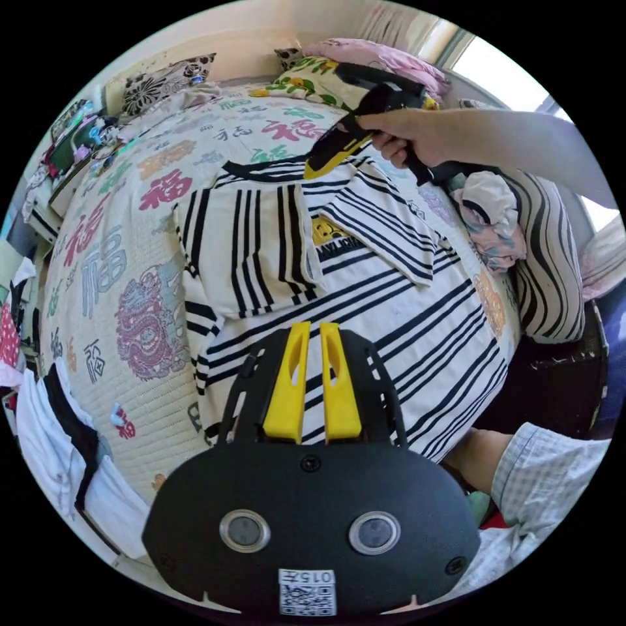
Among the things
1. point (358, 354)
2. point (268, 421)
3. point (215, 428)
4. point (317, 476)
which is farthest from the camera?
point (215, 428)

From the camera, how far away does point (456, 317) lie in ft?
0.899

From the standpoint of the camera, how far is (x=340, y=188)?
11.33 inches

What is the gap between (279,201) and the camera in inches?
9.62

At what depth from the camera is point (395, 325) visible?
0.246 m

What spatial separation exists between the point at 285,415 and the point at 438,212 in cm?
52.5

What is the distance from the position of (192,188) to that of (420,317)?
1.537 ft

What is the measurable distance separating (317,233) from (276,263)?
7.8cm

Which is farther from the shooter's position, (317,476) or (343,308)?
(343,308)

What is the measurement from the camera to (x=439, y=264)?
0.959ft

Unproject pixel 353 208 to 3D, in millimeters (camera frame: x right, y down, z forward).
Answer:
(66, -189, 276)

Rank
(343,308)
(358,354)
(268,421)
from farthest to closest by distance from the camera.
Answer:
(343,308) → (358,354) → (268,421)

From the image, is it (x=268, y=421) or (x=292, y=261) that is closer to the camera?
(x=268, y=421)

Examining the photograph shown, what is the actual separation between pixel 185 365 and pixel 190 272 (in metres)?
0.118

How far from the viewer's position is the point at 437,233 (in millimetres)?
299

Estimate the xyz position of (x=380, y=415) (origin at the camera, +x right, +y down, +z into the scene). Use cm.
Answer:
(2.6, 3.8, 6.4)

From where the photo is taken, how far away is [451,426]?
23.6 centimetres

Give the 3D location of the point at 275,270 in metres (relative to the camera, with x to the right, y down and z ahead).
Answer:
(-0.049, -0.062, 0.224)

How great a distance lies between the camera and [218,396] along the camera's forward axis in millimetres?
179

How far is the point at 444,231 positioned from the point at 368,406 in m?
0.454

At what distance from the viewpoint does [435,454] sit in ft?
0.747

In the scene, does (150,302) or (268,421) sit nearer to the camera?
(268,421)

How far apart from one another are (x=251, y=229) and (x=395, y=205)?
0.885 ft
